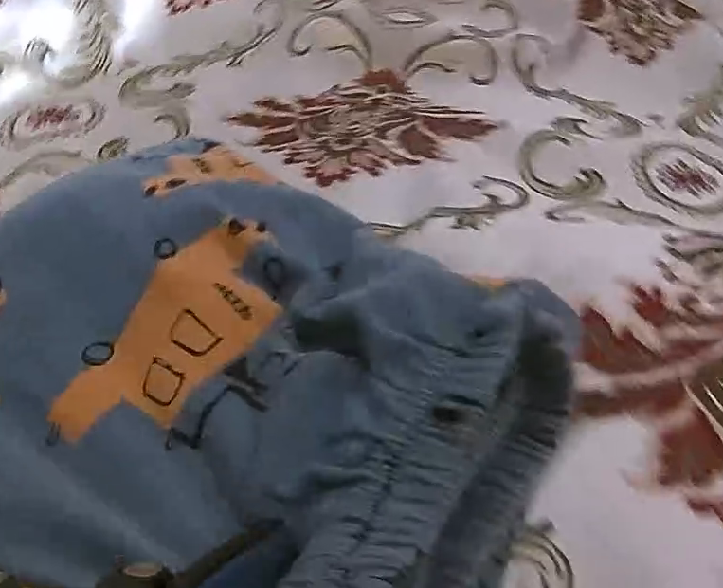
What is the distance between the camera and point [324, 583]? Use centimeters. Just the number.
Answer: 12.3
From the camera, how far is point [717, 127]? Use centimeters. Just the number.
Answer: 43.9
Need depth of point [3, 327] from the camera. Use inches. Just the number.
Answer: 8.1
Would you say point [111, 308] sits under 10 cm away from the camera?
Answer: No.
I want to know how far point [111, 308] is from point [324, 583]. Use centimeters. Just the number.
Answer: 12.0
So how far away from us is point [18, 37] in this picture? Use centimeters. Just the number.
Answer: 46.9
